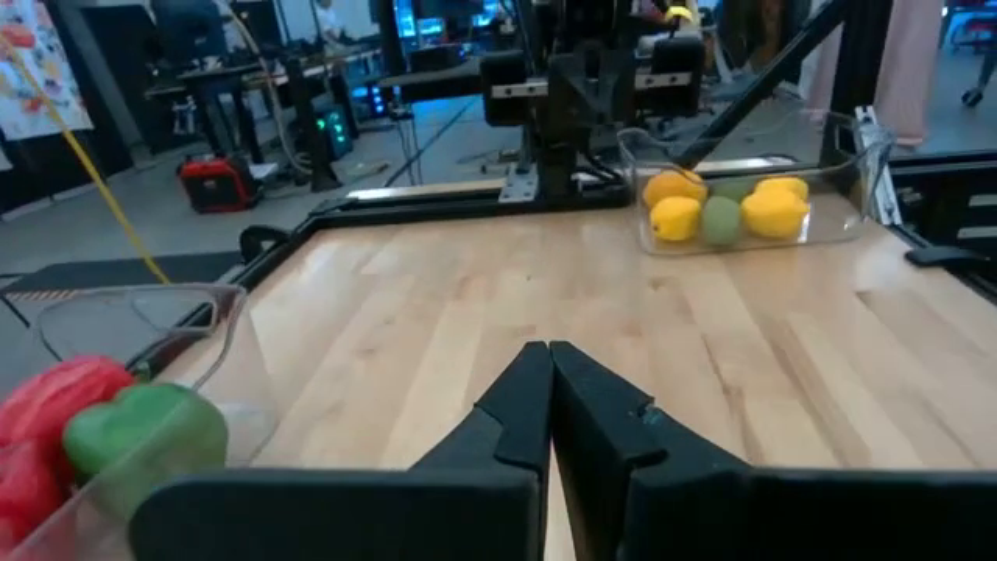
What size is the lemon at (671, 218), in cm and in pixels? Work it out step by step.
Actual size ≈ 5.3 cm
Opposite edges: (650, 218), (698, 218)
Size in pixels = 698 − 650 = 48 px
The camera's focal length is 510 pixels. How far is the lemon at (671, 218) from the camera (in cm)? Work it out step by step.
Distance = focal length × actual size / size in pixels = 510 × 5.3 / 48 = 56.3 cm
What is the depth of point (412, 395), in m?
0.401
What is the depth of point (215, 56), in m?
3.882
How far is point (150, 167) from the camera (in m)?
5.242
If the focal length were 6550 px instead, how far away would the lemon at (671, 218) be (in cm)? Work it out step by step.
Distance = focal length × actual size / size in pixels = 6550 × 5.3 / 48 = 723.2 cm
